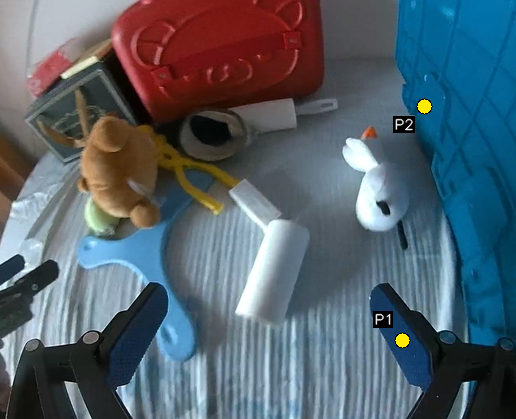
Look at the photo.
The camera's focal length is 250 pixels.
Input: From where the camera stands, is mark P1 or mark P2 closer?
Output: mark P1
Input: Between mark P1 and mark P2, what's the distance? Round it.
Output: roughly 0.23 m
